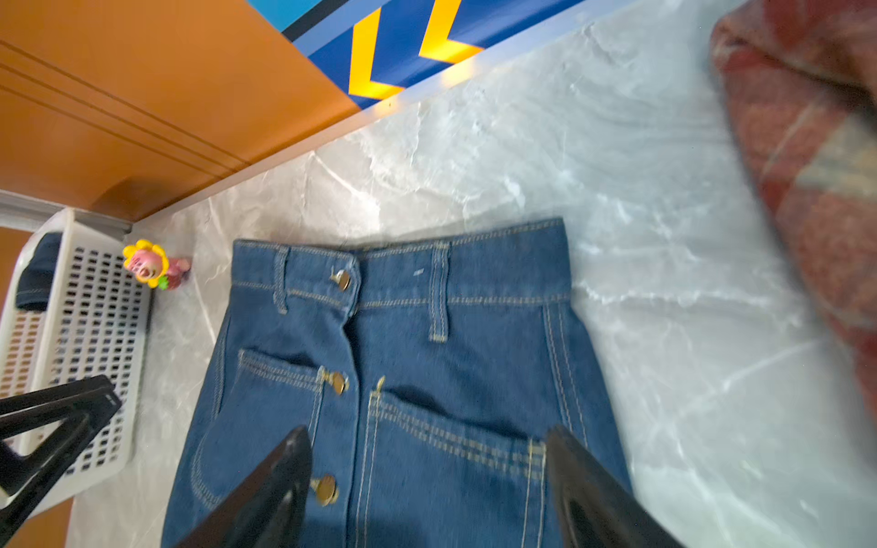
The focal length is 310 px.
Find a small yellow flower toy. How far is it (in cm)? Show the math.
Location: (160, 271)
Edge pixels: (145, 282), (162, 248)
Size in the image = sqrt((162 - 145)**2 + (282 - 248)**2) = 38 px
Real size ~ 4.6 cm
Distance = focal length * real size / size in the image = 310 * 4.6 / 38 = 37.5 cm
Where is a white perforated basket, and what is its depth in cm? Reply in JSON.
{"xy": [83, 339], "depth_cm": 37.5}
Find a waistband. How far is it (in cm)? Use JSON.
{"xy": [507, 265], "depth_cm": 18.3}
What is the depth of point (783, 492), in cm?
12.8
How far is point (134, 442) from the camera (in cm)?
41.6
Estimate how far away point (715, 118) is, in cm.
16.1
